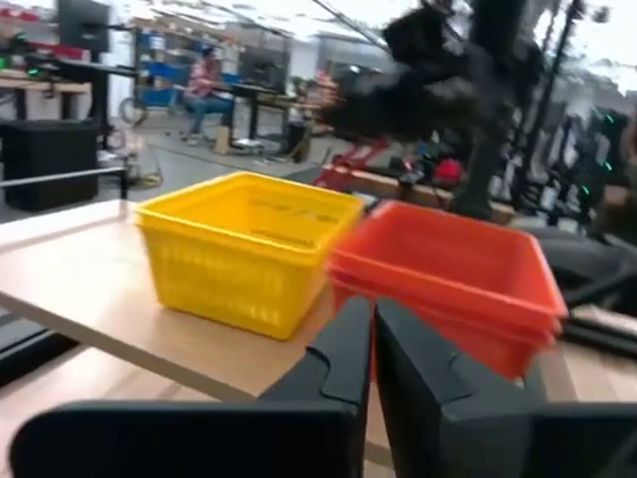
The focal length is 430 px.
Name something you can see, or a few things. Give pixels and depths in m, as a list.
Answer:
- orange baskets (450,287): 0.197 m

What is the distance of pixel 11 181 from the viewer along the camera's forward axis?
9.351 ft

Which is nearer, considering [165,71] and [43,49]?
[43,49]

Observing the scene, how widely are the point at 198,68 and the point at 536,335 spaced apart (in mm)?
5389

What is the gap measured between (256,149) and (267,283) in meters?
5.479

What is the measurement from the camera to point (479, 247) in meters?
0.325

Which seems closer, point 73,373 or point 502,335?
point 502,335

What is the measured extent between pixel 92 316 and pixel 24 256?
104 mm

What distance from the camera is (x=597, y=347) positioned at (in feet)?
2.090

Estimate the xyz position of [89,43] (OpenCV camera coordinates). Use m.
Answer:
(-1.963, -1.683, 3.774)

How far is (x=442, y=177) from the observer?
1.666 m

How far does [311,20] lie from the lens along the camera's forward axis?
16.715ft

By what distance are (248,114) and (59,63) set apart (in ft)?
7.564

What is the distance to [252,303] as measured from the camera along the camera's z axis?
24.3 cm

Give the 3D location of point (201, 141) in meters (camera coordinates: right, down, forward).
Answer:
(-1.458, -1.216, 5.442)

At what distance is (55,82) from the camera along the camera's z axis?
132.19 inches

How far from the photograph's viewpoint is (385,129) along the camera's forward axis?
1.150 feet

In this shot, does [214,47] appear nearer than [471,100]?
No
